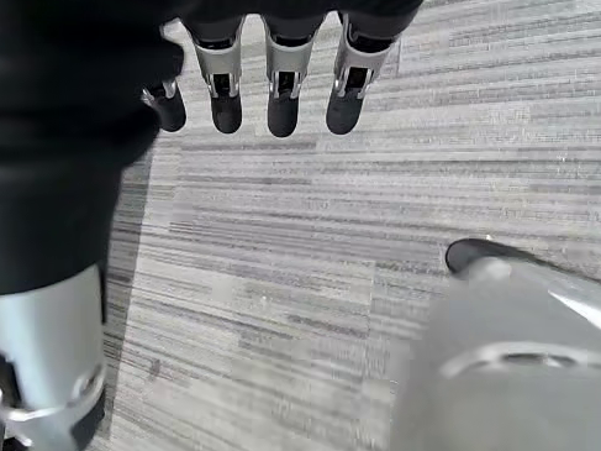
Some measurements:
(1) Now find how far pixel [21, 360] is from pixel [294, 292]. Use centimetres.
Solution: 62.4 centimetres.
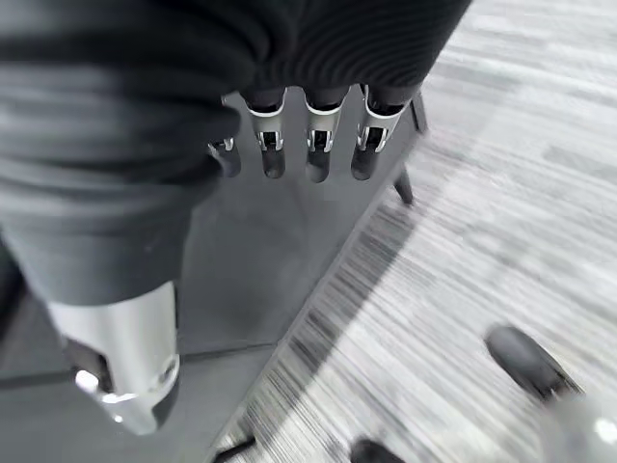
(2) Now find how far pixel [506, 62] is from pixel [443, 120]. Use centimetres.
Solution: 16.8 centimetres.
